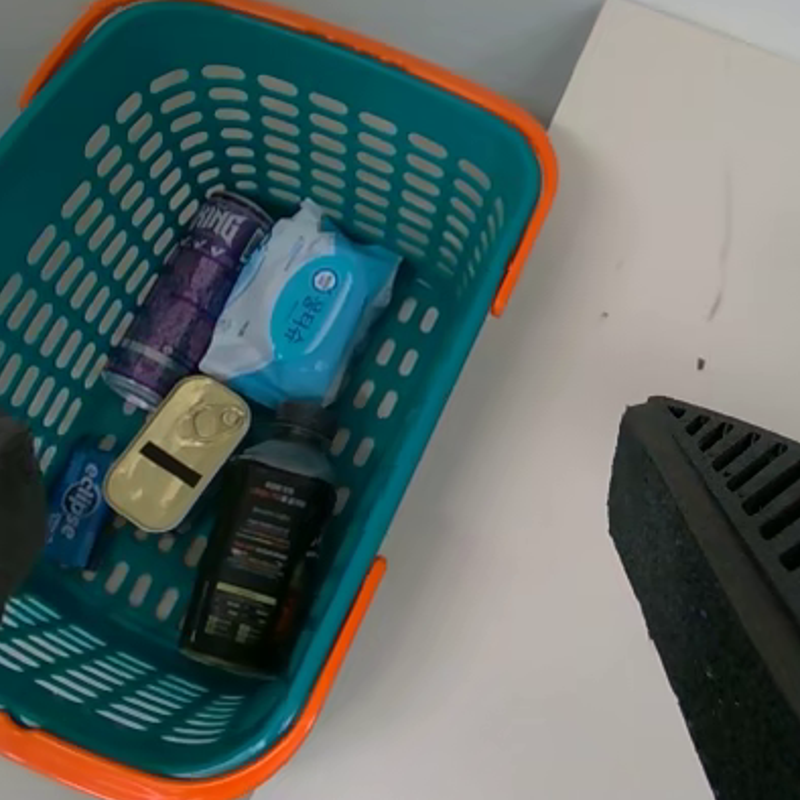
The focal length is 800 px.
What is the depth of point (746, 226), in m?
0.461
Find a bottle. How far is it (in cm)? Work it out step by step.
Position in the image: (248, 602)
Opposite edges: (230, 668), (301, 403)
Size in the image = √((301 - 230)² + (668 - 403)²) = 274 px
Real size ≈ 16.3 cm
Distance from the camera = focal length × real size / size in the image = 800 × 16.3 / 274 = 47.6 cm
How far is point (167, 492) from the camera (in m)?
0.495
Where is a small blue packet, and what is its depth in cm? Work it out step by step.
Position in the image: (307, 297)
Opposite edges: (240, 277), (359, 344)
Size in the image = √((359 - 240)² + (344 - 277)²) = 137 px
Real size ≈ 9.7 cm
Distance from the camera = focal length × real size / size in the image = 800 × 9.7 / 137 = 56.6 cm
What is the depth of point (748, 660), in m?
0.074
